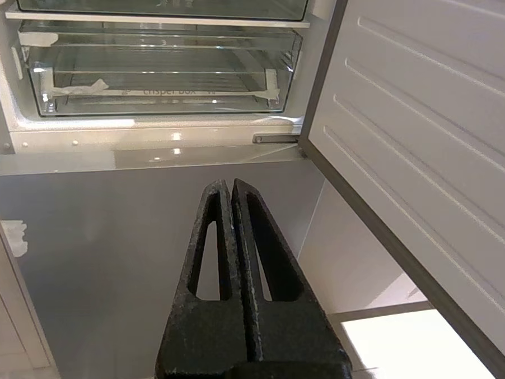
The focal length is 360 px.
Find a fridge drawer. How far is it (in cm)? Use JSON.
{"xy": [110, 68], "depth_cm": 58.4}
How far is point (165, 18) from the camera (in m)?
0.538
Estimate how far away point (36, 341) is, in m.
0.976
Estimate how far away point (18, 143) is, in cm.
60.3
